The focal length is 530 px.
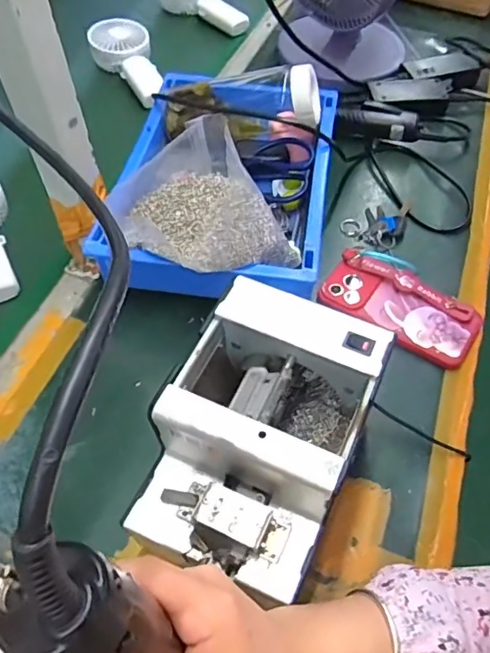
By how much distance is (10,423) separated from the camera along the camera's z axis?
0.49 metres

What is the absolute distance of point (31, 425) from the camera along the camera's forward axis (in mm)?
488

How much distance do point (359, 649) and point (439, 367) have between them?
0.29 meters

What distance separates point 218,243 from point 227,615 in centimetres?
30.7

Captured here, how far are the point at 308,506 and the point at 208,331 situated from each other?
0.14 metres

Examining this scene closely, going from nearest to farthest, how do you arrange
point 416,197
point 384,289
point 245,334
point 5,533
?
point 245,334 → point 5,533 → point 384,289 → point 416,197

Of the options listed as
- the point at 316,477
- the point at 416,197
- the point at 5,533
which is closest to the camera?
the point at 316,477

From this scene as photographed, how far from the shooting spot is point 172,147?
0.48 m

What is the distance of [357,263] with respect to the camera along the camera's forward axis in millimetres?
568

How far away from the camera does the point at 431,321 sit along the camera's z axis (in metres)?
0.53

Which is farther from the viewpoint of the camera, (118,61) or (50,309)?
(118,61)

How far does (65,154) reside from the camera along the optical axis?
1.558 ft

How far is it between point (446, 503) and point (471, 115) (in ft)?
1.90

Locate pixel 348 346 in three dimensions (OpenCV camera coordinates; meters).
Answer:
(0.072, 0.014, 0.354)

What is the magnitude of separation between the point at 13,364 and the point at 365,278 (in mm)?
362

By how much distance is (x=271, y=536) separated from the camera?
1.145 ft

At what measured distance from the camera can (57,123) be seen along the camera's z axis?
45.3cm

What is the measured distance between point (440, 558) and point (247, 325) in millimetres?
246

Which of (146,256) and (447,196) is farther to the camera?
(447,196)

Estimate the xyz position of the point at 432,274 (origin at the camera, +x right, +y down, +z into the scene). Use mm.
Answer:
(219, -61, 589)

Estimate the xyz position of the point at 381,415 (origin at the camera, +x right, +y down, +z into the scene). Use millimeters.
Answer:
(124, 80, 464)

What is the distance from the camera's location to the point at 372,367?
0.35 meters

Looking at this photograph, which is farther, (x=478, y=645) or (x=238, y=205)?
(x=238, y=205)
